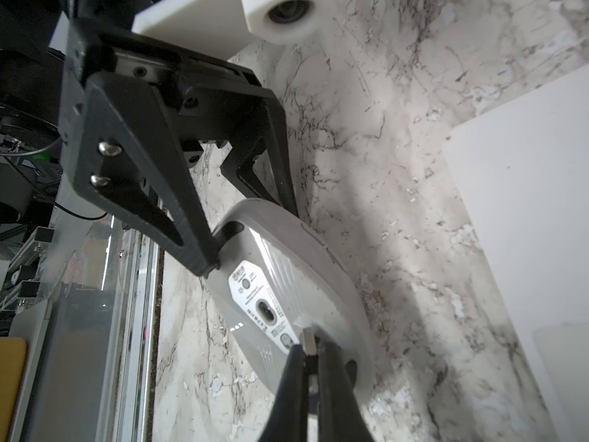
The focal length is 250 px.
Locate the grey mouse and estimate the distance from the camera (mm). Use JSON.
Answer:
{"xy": [288, 290], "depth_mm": 99}

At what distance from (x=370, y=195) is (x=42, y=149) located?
0.330 meters

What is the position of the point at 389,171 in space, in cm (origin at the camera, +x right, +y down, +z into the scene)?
(5.5, -2.6, 13.9)

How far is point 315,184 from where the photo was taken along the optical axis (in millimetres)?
169

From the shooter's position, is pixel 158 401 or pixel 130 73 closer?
pixel 130 73

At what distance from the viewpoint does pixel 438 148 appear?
12.5cm

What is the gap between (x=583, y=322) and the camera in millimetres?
77

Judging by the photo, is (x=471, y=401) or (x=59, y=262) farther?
(x=59, y=262)

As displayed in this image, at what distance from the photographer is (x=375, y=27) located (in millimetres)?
169

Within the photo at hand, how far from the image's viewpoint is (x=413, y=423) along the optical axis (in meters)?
0.106

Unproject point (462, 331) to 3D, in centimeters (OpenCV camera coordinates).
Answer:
(7.2, 4.4, 10.2)

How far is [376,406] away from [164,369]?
19.7 centimetres

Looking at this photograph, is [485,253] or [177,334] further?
[177,334]

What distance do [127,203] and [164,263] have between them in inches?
6.90

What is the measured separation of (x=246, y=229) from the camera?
0.348 ft

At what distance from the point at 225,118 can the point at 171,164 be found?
0.191ft

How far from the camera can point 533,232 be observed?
9.0 cm

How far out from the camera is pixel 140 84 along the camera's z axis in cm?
10.4
